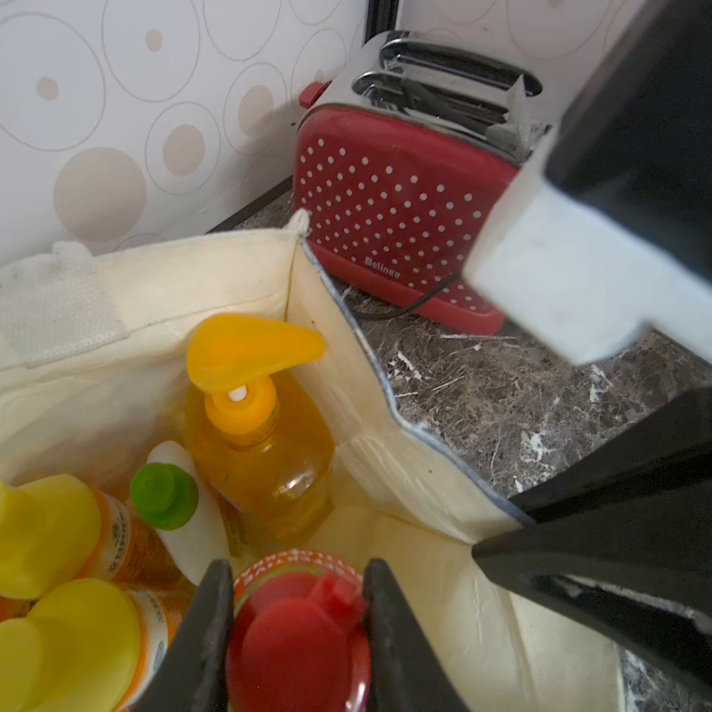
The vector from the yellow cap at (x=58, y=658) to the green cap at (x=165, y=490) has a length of 7 cm.
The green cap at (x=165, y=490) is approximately 4 cm in width.
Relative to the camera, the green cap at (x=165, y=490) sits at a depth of 20 cm.
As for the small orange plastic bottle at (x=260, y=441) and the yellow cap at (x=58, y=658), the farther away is the small orange plastic bottle.
